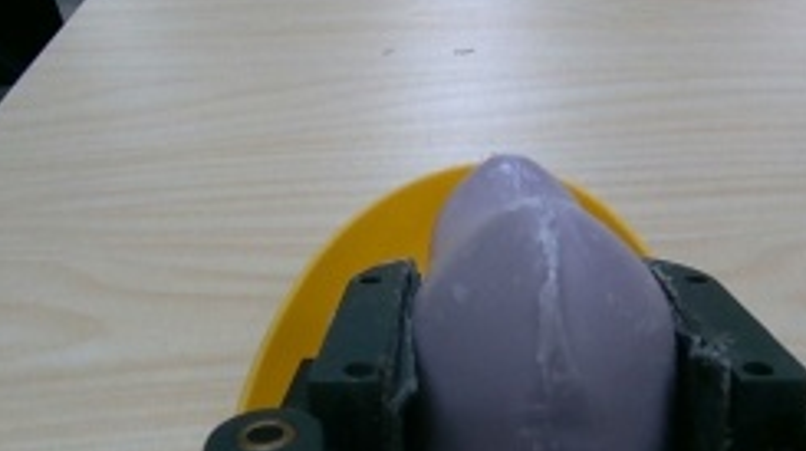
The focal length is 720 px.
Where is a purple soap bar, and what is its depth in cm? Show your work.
Position in the image: (541, 311)
Opposite edges: (422, 393), (669, 393)
Size in pixels = 669 − 422 = 247 px
Actual size ≈ 2.8 cm
Depth = focal length × actual size ÷ size in pixels = 720 × 2.8 ÷ 247 = 8.2 cm
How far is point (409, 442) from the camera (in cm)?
8.1
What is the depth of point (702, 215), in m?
0.235
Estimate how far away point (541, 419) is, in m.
0.073
